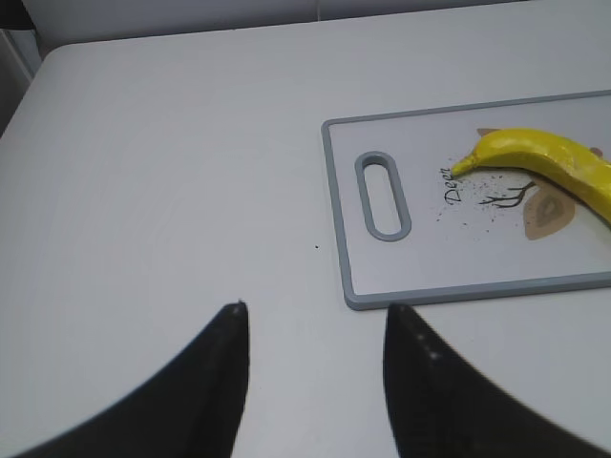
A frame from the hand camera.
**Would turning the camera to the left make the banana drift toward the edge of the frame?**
Yes

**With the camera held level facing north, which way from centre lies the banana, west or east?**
East

